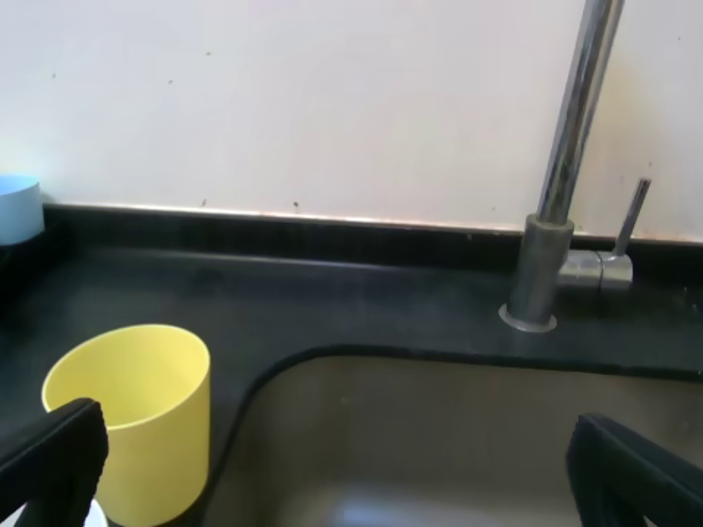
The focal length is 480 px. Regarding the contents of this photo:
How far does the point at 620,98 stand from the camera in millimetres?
434

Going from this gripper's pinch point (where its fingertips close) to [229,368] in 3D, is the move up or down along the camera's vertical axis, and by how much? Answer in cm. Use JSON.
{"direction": "down", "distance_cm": 4.5}

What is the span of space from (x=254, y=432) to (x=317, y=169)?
0.863ft

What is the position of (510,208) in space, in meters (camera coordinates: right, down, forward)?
(0.158, -0.054, 0.480)

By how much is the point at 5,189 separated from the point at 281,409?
37.0cm

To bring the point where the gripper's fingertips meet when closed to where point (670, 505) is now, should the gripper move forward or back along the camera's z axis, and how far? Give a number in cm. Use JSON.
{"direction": "back", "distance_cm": 3.1}

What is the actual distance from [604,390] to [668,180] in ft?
0.742

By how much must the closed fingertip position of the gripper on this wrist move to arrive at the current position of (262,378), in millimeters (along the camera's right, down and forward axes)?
(-61, 50, 240)

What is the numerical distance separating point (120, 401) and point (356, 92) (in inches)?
12.85

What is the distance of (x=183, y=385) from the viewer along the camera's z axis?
0.260m

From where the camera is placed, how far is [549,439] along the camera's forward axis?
1.265 feet

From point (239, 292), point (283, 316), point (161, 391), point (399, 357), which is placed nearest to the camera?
point (161, 391)

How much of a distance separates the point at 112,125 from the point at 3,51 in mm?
115

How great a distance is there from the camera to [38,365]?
0.344m

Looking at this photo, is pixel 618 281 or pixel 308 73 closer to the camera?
pixel 618 281

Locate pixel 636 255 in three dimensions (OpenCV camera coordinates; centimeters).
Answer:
(28.4, -0.8, 48.1)

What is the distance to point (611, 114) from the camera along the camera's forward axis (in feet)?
1.446

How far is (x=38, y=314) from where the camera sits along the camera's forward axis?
402 millimetres

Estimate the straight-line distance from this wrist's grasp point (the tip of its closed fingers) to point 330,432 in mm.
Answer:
293

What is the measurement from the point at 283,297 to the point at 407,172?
172mm

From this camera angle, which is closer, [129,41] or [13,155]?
[129,41]

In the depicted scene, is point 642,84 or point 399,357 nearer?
point 399,357

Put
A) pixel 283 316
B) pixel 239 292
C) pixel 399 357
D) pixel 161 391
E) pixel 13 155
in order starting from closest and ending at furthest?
pixel 161 391 → pixel 399 357 → pixel 283 316 → pixel 239 292 → pixel 13 155

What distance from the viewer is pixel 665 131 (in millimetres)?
444

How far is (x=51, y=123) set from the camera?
475 mm

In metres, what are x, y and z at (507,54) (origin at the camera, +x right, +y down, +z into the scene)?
(0.136, -0.182, 0.422)

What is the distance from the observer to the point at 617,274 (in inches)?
15.12
